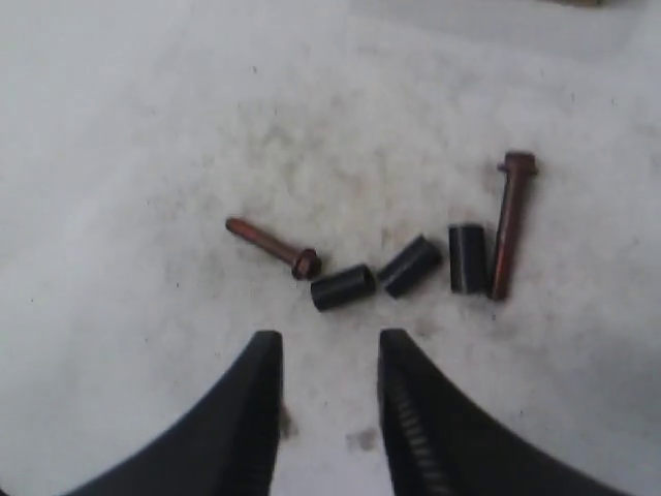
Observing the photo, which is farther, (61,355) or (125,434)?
(61,355)

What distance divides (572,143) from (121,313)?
12.22 inches

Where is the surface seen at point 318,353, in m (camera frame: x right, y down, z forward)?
(-0.008, 0.076, 0.298)

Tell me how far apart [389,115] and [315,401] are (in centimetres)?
17.4

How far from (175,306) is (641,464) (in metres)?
0.28

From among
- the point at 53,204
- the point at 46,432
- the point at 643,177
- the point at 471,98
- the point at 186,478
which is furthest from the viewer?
the point at 53,204

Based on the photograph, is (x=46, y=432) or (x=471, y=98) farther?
(x=46, y=432)

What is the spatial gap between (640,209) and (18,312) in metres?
0.44

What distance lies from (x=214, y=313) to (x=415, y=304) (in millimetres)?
135

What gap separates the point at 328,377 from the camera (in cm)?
29.3

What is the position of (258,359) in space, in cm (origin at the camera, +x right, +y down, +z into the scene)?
(-1.4, 2.6, 9.9)

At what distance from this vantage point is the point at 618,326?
0.787ft

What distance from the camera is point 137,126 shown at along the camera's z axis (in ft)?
1.26

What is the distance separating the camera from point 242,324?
0.32 metres

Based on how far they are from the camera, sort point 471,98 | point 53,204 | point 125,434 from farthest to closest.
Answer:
point 53,204, point 125,434, point 471,98

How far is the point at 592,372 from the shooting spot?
241 mm

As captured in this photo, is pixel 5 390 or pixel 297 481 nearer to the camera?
pixel 297 481

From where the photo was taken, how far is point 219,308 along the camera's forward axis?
1.086 ft

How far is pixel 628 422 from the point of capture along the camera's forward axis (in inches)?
9.14

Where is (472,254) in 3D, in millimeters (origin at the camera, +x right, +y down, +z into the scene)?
(72, 15, 258)

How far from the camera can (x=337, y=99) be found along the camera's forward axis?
320mm

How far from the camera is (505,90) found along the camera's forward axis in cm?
27.8

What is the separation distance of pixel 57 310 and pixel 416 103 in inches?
12.10
